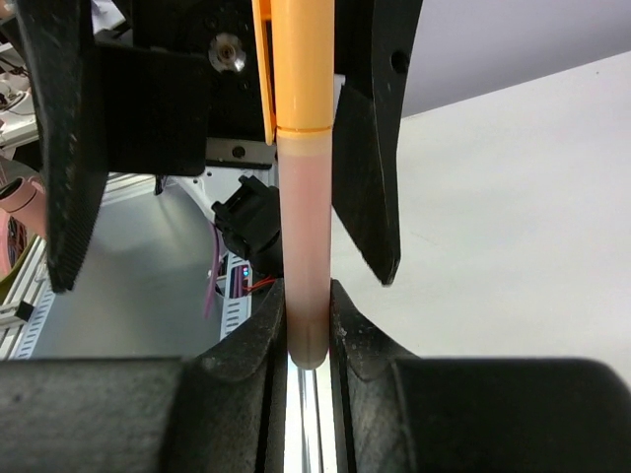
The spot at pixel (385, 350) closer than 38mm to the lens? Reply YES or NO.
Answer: NO
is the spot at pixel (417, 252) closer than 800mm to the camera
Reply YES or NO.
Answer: YES
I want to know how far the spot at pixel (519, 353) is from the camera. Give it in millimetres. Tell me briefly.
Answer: Around 401mm.
